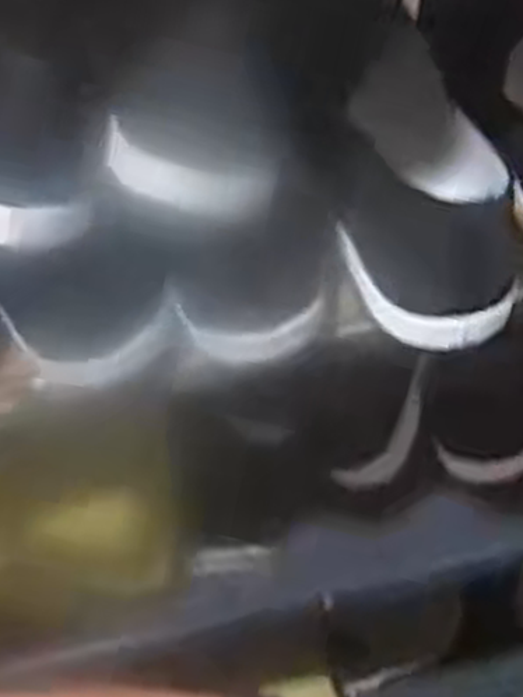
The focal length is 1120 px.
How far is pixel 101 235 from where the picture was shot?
0.584 metres

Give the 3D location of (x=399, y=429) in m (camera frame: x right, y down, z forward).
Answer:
(0.102, 0.060, 0.825)

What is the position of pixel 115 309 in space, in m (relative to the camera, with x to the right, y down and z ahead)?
(-0.077, -0.020, 0.591)

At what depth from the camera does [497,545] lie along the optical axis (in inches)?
32.80

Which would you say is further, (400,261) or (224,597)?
(224,597)

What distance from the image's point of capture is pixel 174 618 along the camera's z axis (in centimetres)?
86.5

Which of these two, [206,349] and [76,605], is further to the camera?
[76,605]

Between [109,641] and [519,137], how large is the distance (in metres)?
0.523

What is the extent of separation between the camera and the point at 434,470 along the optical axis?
0.842m

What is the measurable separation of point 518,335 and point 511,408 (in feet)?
0.177

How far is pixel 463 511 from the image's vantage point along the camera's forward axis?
2.755 ft

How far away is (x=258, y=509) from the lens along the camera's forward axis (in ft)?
2.805

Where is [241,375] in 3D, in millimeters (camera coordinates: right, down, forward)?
(-10, 13, 548)

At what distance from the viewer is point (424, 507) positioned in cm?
84.6

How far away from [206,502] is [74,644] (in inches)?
6.18

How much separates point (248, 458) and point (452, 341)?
13.30 inches

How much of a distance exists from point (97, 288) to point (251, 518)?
322 millimetres

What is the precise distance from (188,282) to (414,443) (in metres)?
0.304

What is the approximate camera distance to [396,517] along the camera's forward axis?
2.783ft

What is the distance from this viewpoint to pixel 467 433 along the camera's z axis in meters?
0.836

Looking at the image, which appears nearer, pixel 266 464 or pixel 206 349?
pixel 206 349
